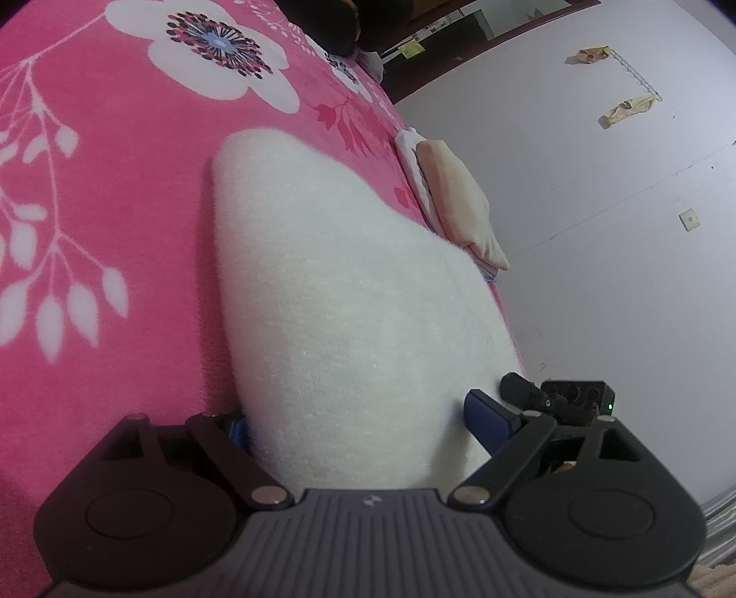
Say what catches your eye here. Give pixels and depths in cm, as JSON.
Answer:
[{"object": "white fluffy garment", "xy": [331, 285], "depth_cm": 13.0}, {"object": "pale wall", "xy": [620, 229], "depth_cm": 113.4}, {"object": "pink flowered blanket", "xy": [115, 161], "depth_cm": 11.8}]

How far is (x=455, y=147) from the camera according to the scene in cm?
158.5

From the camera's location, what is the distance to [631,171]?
1094 mm

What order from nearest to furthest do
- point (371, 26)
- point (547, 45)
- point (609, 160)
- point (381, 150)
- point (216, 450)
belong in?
1. point (216, 450)
2. point (381, 150)
3. point (371, 26)
4. point (609, 160)
5. point (547, 45)

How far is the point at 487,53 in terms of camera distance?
1.502 m

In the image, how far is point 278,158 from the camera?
16.2 cm

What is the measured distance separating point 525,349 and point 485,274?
81.8 centimetres

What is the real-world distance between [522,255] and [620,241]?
1.502ft

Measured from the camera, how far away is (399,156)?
58.3 cm

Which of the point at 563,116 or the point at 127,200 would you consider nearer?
the point at 127,200

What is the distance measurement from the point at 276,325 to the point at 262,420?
3.3 cm

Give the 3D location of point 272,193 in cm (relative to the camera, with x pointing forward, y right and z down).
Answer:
(14.5, -4.5, -5.6)

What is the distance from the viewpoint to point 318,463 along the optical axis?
0.323 feet

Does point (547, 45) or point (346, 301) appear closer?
point (346, 301)

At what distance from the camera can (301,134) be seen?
0.996 feet

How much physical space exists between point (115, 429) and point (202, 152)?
16.6 centimetres

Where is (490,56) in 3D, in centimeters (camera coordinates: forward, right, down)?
(149.2, 70.1, -151.9)

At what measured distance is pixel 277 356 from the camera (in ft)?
0.369
